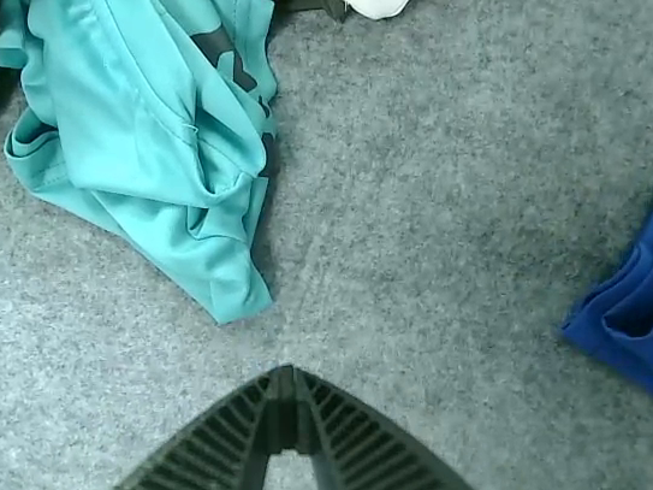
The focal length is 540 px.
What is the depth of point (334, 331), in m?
0.27
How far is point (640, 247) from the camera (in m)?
0.25
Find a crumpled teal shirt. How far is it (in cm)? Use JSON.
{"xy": [148, 145], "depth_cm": 23.4}
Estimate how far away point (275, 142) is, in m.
0.27
